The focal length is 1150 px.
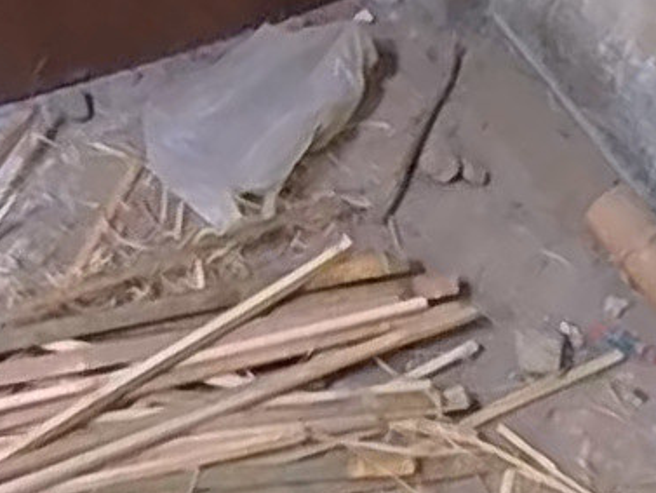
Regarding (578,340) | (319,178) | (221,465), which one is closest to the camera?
(221,465)

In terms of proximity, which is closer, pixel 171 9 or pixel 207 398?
pixel 207 398

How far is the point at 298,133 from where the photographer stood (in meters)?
1.400

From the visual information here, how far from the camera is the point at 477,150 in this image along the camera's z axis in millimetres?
1448

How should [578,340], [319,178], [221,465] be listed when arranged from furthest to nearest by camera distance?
[319,178] > [578,340] > [221,465]

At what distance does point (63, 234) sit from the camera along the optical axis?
1.372 m

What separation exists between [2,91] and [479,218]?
25.14 inches

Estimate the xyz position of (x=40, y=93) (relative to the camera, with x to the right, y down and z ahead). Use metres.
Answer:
(-0.380, -0.202, 1.527)

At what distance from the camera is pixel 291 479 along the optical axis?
113.3 cm

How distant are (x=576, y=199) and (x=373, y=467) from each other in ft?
1.428

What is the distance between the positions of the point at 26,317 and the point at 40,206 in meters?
0.184

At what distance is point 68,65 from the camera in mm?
1523

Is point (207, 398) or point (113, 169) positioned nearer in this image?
point (207, 398)

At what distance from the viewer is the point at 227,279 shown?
1.294 meters

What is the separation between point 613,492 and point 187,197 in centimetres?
58.1

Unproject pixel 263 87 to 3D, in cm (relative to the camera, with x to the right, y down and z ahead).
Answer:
(-8.0, -19.7, 144.4)

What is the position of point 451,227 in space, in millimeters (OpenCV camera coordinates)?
(145, -22, 1364)

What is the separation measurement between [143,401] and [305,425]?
6.65 inches

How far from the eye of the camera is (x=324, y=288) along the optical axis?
125.1 cm

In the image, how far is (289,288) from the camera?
1250 millimetres

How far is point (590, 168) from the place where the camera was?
1425 millimetres

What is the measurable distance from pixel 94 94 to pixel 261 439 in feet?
1.980

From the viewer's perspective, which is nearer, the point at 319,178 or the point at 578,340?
the point at 578,340
